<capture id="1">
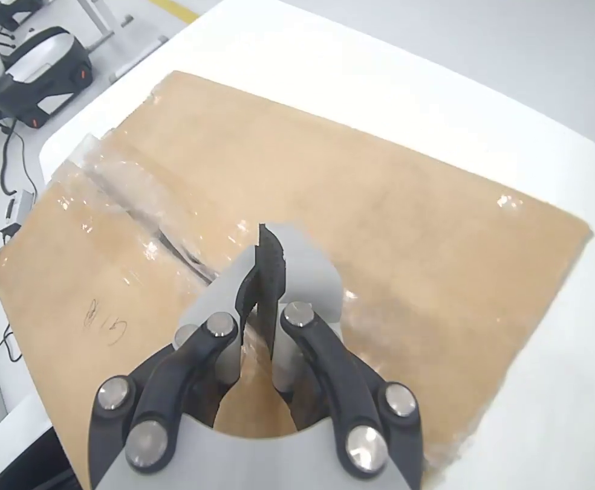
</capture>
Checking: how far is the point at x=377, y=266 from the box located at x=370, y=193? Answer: About 4.0 cm
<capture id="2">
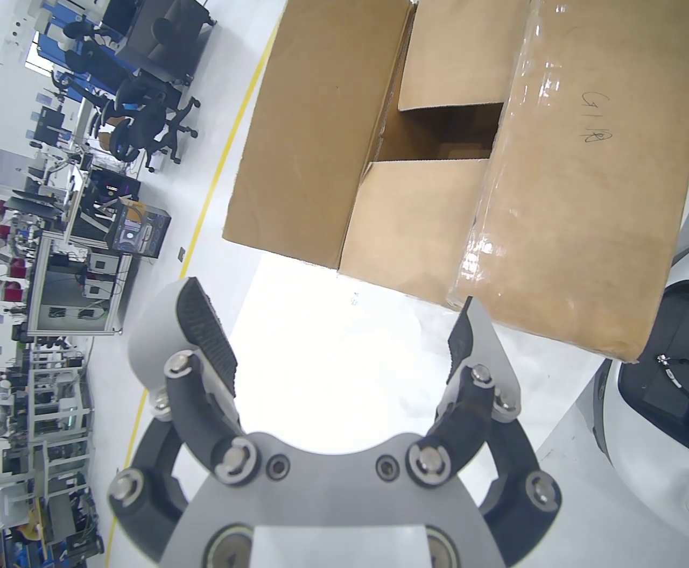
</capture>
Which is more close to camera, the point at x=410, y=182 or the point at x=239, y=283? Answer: The point at x=410, y=182
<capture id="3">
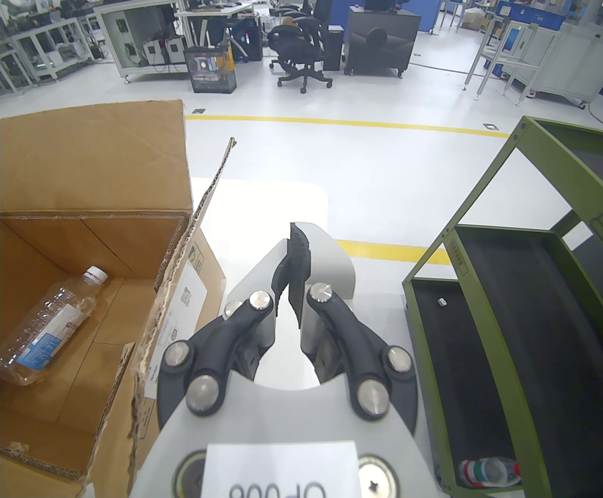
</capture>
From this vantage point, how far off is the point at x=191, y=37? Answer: About 246.0 cm
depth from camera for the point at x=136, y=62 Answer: About 280.4 cm
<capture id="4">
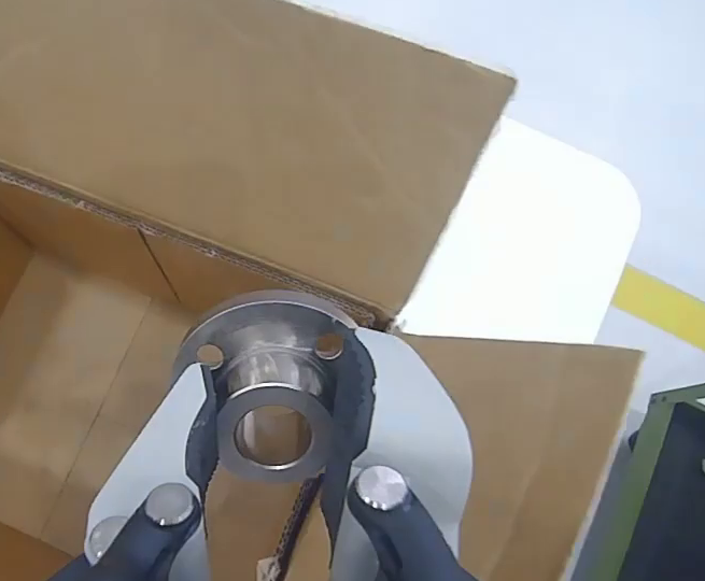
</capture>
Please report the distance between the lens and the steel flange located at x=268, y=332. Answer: About 12.7 cm
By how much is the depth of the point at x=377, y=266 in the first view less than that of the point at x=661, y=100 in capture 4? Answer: 123.4 cm
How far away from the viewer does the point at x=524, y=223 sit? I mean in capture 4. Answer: About 49.3 cm
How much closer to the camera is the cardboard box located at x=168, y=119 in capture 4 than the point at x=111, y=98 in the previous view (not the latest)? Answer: 232.1 cm
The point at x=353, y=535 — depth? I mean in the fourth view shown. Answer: About 8.1 cm
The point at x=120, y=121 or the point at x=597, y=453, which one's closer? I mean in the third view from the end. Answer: The point at x=597, y=453
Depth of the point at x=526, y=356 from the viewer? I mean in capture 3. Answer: About 45.0 cm
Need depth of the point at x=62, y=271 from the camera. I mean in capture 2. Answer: About 269.8 cm
